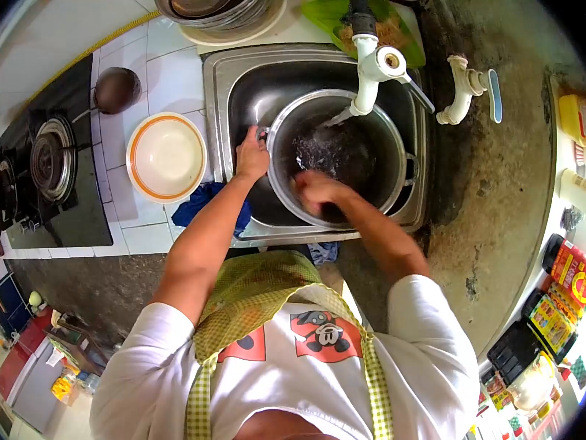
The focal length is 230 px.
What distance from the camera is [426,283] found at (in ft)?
0.854

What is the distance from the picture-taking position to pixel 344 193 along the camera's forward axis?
429 millimetres

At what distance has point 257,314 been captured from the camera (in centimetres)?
23.5

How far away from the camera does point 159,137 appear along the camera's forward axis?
0.369 meters

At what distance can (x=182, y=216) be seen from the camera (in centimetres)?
44.5

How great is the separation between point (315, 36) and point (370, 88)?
273 millimetres

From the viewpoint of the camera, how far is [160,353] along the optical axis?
0.164m

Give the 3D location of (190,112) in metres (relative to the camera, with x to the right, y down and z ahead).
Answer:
(-0.204, -0.222, 0.388)

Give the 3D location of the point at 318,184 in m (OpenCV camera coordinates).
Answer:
(0.053, -0.072, 0.455)

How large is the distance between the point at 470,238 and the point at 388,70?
0.387 meters

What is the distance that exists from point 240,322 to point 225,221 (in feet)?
0.571

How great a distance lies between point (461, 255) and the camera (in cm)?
38.2

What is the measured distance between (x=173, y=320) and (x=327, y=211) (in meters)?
0.429

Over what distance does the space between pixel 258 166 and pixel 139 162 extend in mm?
260

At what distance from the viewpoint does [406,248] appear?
1.077 ft

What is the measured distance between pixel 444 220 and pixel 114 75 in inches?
30.81

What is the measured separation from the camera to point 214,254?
314 millimetres

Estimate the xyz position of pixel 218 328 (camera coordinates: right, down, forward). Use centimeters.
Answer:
(-8.3, 12.2, 22.3)
